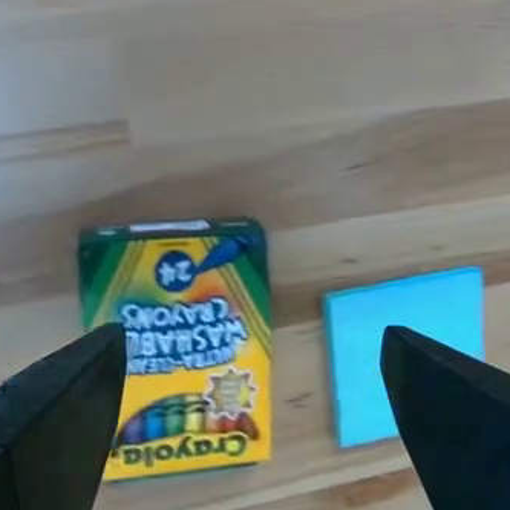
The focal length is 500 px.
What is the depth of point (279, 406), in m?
0.242
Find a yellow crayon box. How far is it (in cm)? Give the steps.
Pixel: (175, 343)
Edge pixels: (170, 223), (187, 470)
Span in the image = sqrt((187 - 170)^2 + (470 - 223)^2) = 248 px
Physical span ≈ 10.3 cm
Depth = focal length * physical span / span in the image = 500 * 10.3 / 248 = 20.8 cm
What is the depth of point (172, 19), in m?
0.202
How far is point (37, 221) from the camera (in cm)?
20.9
